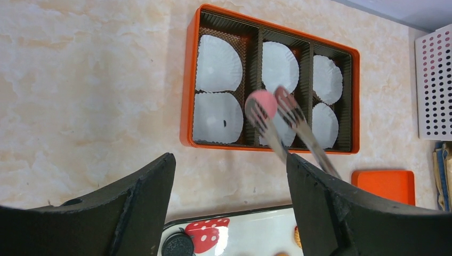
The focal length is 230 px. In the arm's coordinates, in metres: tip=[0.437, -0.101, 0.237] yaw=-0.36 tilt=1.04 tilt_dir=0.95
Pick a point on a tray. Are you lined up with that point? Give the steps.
Tray: pixel (245, 31)
Going straight down, the gripper lands at: (172, 155)
Error right in the image: about 0.105 m
Error up in the image: about 0.203 m
Image right, in the arm's axes = (cos(yaw), sin(yaw)) = (cos(-0.36), sin(-0.36)) = (0.936, -0.352)
Image up, in the arm's axes = (-sin(yaw), cos(yaw)) = (0.352, 0.936)
Move = error right * image right + error up * image up = 0.105 * (0.936, -0.352) + 0.203 * (0.352, 0.936) = (0.170, 0.153) m
New position = tip + move = (0.437, -0.101) + (0.170, 0.153) = (0.607, 0.052) m
Distance to move = sqrt(0.170^2 + 0.153^2) = 0.229 m
Lined up (within 0.02 m)? 0.229 >= 0.02, so no
